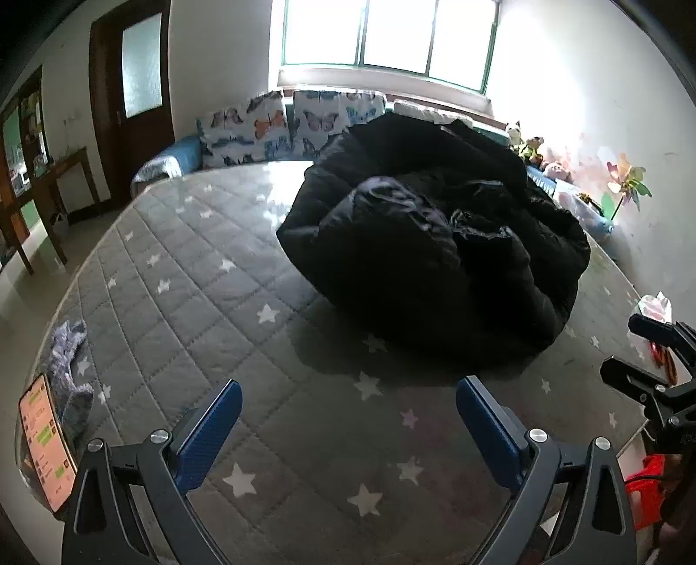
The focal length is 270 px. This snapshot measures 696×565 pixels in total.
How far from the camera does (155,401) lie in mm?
190

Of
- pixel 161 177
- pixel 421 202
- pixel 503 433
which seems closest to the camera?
pixel 503 433

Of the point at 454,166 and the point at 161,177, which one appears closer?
the point at 454,166

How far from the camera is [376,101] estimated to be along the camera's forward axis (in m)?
1.54

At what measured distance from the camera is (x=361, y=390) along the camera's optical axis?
0.723ft

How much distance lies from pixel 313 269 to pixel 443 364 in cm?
15.0

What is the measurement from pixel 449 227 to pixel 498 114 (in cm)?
314.8

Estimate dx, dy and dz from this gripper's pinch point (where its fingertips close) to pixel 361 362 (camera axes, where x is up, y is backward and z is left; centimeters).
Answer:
(-2.1, -10.9, -1.3)

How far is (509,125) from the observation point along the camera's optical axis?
5.953ft

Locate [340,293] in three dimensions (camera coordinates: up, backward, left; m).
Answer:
(0.006, -0.228, 0.006)

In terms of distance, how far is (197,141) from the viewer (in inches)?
56.67

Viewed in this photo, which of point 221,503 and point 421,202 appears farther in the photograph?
point 421,202

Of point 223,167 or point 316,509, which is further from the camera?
point 223,167

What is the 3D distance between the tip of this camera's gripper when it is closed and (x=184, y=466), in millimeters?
89

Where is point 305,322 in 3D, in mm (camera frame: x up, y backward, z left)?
(-22, -266, 42)

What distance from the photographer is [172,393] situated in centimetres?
20.0

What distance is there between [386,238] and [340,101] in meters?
1.87

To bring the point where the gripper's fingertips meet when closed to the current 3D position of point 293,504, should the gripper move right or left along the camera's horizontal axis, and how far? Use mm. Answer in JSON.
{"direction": "left", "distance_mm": 39}

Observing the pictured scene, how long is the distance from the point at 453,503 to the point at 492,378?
12.7 centimetres

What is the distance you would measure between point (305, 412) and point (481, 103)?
3.36 m

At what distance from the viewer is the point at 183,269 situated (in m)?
0.31

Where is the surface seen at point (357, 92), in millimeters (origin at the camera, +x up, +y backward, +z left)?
(1495, -1495, -74)

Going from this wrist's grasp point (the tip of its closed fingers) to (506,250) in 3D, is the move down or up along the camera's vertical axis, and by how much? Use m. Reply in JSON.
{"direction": "up", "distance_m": 0.075}

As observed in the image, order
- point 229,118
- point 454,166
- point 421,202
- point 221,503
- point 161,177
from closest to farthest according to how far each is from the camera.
point 221,503, point 421,202, point 454,166, point 161,177, point 229,118

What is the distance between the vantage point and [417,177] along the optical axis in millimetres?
305

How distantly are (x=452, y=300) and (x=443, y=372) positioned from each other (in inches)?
3.00

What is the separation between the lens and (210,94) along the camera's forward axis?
1442mm
